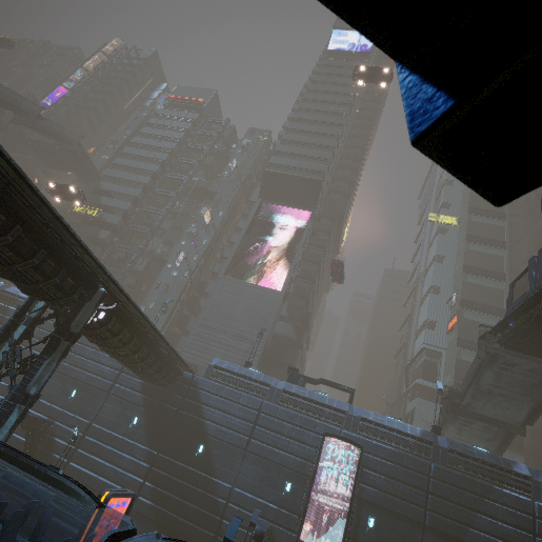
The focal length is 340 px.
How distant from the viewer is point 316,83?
6464 centimetres

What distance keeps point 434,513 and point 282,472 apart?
9.73m

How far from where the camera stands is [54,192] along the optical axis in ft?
114

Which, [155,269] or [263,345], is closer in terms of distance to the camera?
[263,345]

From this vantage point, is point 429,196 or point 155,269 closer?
point 155,269

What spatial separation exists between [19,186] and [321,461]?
2312 centimetres

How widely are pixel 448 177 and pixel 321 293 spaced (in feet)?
105

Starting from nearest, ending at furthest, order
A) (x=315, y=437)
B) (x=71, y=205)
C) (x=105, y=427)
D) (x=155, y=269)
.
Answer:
(x=315, y=437) → (x=105, y=427) → (x=155, y=269) → (x=71, y=205)

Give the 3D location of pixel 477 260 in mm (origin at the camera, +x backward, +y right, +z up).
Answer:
(-51029, 30369, 1487)

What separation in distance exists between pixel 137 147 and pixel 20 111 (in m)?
18.8

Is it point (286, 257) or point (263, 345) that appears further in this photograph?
point (286, 257)

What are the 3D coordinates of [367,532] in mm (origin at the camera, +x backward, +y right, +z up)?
(-20832, 6009, -16318)

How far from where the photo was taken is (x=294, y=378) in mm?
28896

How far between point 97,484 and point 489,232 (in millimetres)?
59332

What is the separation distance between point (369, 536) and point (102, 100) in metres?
87.7

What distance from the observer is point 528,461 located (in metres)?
49.2

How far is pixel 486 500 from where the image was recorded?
21.3 m

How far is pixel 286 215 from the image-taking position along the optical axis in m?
72.2

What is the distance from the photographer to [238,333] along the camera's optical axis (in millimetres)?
40558

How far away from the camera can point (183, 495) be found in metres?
22.2

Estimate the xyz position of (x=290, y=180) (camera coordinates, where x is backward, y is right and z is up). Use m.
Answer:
(-51.04, 2.89, 13.51)

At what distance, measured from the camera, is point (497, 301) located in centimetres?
4720

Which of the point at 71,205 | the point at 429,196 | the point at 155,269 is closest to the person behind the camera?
the point at 155,269
